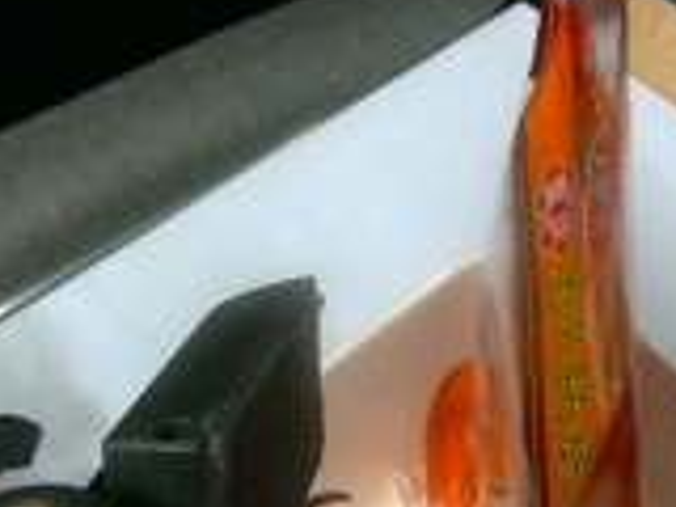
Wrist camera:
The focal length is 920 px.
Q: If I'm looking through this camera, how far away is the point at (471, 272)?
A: 11 in
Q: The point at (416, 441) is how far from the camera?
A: 12 in
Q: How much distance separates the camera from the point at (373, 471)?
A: 12 in
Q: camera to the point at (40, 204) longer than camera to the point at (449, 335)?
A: Yes
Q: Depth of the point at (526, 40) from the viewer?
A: 18 in
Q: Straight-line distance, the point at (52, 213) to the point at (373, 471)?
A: 45 in
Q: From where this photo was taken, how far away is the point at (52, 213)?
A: 54 in
